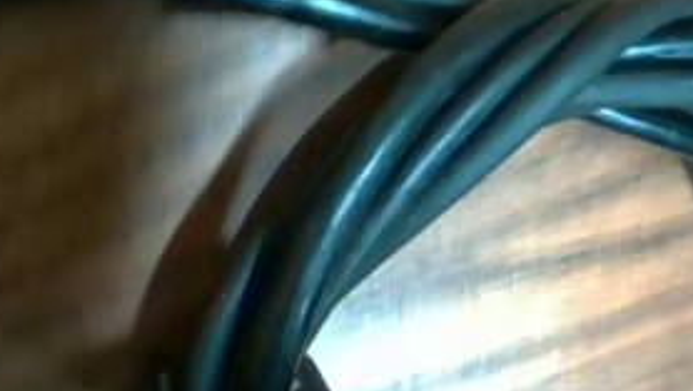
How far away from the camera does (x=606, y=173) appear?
111 millimetres

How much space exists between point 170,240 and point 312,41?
0.092ft

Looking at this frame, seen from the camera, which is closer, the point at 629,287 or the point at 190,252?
the point at 190,252

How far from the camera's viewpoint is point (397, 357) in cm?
10.8

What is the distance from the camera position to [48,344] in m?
0.092

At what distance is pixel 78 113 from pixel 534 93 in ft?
0.161

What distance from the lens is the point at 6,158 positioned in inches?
3.27

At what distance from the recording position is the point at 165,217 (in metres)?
0.092

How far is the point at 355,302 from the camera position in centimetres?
10.4

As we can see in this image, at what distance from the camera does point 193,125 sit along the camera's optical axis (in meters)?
0.089

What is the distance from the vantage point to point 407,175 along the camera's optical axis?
3.49 inches

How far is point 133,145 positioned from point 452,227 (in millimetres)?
41

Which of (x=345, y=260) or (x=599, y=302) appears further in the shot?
(x=599, y=302)

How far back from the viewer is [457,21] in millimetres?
92

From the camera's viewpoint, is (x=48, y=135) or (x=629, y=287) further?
(x=629, y=287)

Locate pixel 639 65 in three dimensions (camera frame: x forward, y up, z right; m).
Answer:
(0.097, 0.015, 0.033)

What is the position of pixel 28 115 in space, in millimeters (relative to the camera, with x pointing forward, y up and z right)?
(83, 8, -34)

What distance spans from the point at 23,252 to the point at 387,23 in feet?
0.158

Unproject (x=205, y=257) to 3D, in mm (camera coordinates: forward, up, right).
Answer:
(95, -7, -17)

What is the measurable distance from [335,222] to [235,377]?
20 millimetres

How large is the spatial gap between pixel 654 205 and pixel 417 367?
0.127 ft
